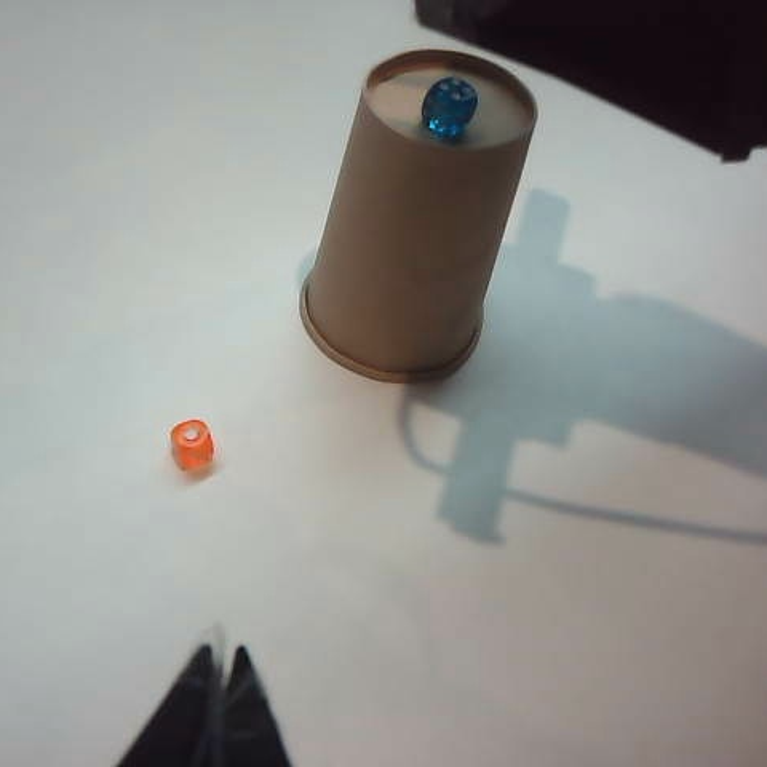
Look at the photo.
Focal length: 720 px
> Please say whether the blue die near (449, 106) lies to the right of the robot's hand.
yes
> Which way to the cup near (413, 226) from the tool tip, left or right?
right
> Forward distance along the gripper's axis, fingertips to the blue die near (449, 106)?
6.0 inches
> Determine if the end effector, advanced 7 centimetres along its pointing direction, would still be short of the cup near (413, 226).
yes
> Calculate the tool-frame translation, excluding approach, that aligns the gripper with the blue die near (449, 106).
2.1 inches right and 1.9 inches up
